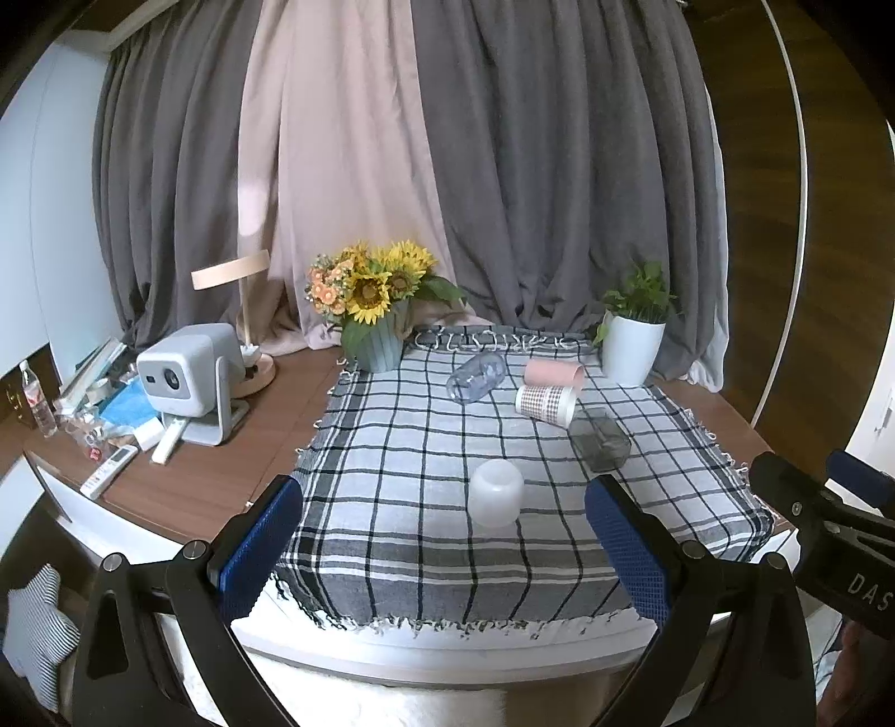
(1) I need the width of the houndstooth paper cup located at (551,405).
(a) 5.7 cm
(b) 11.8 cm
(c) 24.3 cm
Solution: (a)
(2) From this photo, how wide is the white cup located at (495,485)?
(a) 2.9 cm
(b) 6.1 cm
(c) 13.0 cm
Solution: (b)
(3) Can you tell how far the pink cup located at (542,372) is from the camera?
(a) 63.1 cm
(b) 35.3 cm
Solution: (a)
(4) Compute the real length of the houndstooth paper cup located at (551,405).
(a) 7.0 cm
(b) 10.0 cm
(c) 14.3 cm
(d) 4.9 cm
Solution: (b)
